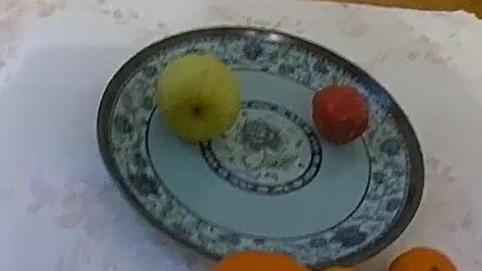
Asked to hand over the right-hand one of the two as seen in the picture, which would you give, the green apple at (196, 96) or the red apple at (340, 112)?
A: the red apple
B: the green apple
Answer:
A
With x increasing toward the image's left edge, which of the green apple at (196, 96) or the red apple at (340, 112) has the larger x?
A: the red apple
B: the green apple
Answer:
B
